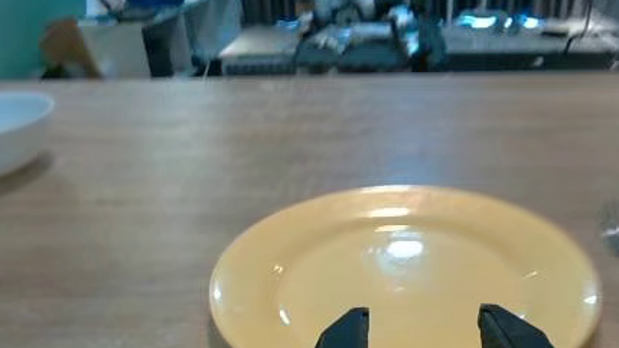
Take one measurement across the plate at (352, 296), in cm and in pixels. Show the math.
Physical span ~ 19.6 cm
Opposite edges: (209, 296), (599, 296)
Span in the image = 599 - 209 = 390 px
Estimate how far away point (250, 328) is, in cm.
28.6
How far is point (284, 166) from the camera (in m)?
0.502
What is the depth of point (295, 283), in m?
0.327
